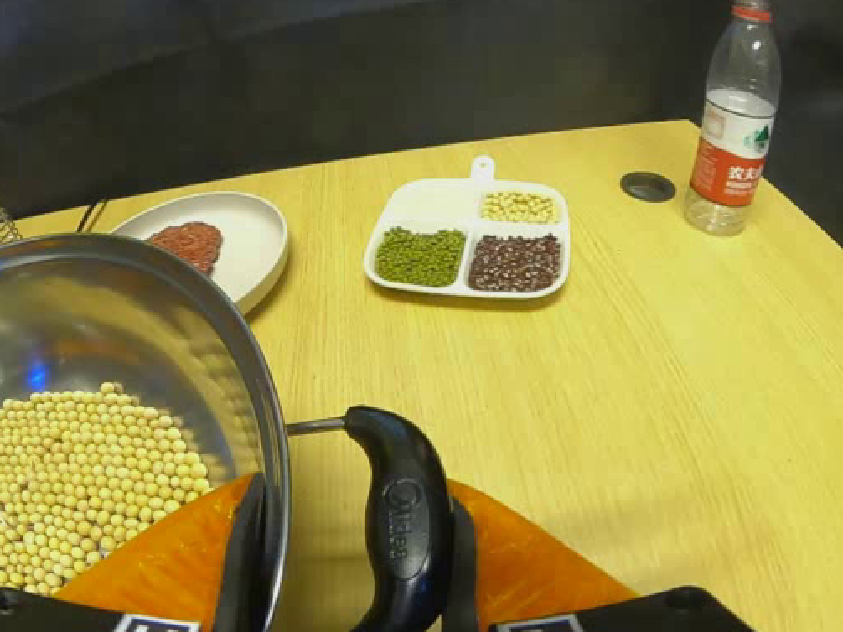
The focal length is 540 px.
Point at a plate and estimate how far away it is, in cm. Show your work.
Pixel: (433, 205)
Edge pixels: (381, 217), (570, 235)
Size in pixels = √((570 − 381)² + (235 − 217)²) = 190 px
Physical size ≈ 16.3 cm
Depth = focal length × physical size ÷ size in pixels = 540 × 16.3 ÷ 190 = 46.3 cm
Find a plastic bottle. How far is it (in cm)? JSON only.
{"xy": [746, 54], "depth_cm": 29.3}
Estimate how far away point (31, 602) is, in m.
0.061
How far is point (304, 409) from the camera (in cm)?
33.8
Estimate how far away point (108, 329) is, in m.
0.230
